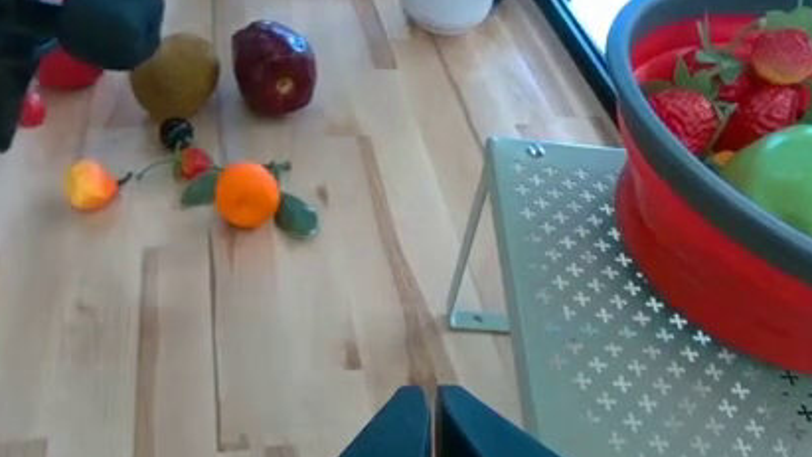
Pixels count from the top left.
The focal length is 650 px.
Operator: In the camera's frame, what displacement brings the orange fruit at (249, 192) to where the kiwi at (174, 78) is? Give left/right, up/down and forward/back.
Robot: Left 6.7 centimeters, up 9.6 centimeters, forward 5.2 centimeters
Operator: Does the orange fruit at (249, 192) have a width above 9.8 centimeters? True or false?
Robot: False
